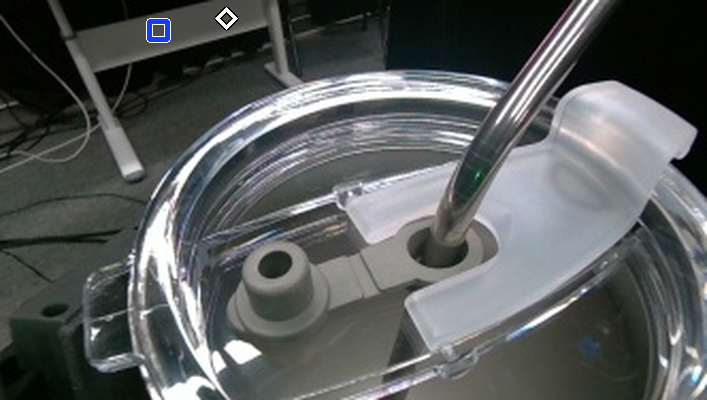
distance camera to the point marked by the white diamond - 1.94 meters
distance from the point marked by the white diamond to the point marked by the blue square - 0.28 meters
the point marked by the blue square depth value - 1.81 meters
